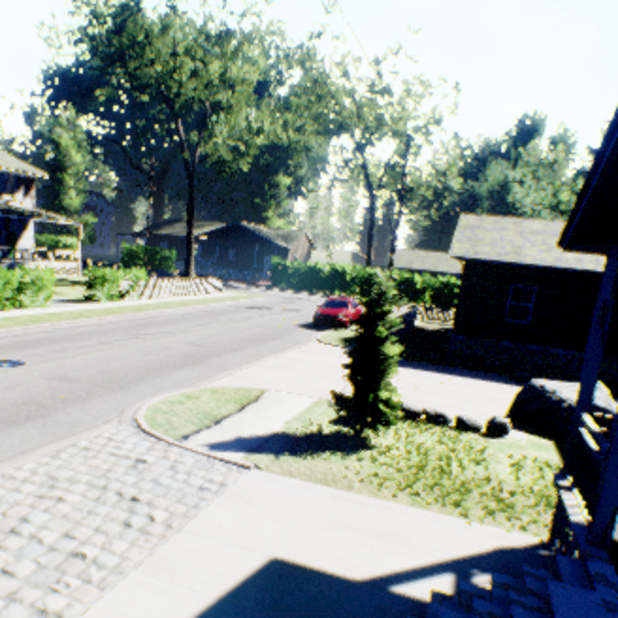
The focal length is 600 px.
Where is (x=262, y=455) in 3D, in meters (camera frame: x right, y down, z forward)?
(-0.93, 2.83, 11.30)

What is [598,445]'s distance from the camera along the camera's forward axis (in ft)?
25.3

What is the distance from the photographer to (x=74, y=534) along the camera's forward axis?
24.1 feet

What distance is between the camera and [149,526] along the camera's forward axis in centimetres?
793

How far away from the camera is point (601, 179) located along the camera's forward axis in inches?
304

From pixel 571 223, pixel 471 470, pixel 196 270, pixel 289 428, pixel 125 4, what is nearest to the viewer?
pixel 571 223

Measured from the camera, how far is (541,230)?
30.0 m

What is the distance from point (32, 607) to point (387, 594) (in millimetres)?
4079

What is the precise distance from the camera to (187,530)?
802 centimetres

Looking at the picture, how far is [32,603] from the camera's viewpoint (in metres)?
5.84

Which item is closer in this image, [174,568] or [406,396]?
[174,568]

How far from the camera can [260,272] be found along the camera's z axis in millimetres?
76838

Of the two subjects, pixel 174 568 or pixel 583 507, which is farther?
pixel 583 507

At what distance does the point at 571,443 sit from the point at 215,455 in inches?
231

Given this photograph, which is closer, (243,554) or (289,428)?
(243,554)

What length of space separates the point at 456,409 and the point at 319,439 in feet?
21.1

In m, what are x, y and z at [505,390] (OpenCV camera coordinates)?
(6.68, 2.95, 21.59)

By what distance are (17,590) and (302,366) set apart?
601 inches

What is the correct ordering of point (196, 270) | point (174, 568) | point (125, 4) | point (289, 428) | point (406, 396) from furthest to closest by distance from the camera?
point (196, 270) > point (125, 4) > point (406, 396) > point (289, 428) > point (174, 568)

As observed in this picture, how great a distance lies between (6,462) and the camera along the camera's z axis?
9.32 metres

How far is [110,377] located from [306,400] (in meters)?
5.42

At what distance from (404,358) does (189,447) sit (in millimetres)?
16210

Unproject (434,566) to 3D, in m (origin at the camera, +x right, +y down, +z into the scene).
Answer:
(1.65, 3.50, 8.10)
